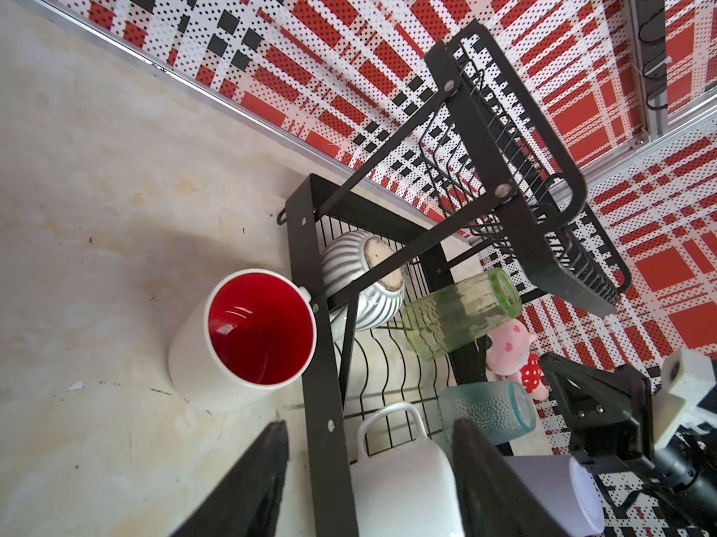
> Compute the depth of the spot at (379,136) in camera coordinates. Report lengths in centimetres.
56.8 centimeters
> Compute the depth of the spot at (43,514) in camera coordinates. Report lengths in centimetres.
17.0 centimeters
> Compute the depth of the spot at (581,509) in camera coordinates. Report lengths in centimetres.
27.3 centimeters
